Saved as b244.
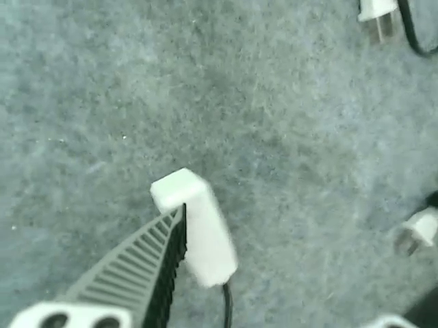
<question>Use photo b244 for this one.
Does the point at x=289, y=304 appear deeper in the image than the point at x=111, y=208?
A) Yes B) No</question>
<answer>A</answer>
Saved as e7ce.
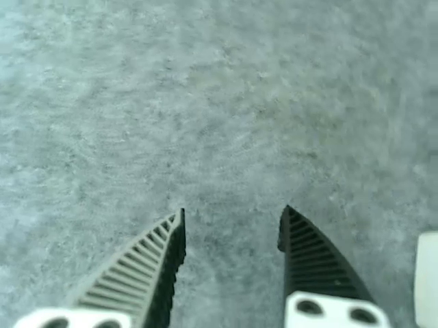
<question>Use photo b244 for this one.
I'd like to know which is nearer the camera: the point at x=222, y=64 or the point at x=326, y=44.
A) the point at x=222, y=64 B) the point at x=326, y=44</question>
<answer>A</answer>
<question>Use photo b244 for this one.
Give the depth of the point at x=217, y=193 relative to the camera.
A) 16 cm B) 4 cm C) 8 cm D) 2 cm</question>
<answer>A</answer>
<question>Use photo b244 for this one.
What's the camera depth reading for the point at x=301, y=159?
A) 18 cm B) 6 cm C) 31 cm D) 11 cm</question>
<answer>A</answer>
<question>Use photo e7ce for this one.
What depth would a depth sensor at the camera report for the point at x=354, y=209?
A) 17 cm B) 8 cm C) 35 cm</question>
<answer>A</answer>
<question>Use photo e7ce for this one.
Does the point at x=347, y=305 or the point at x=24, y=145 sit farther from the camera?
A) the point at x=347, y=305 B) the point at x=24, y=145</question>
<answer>B</answer>
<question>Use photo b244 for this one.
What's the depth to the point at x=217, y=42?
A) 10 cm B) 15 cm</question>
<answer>B</answer>
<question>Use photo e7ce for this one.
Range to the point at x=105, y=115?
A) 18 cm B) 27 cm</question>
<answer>A</answer>
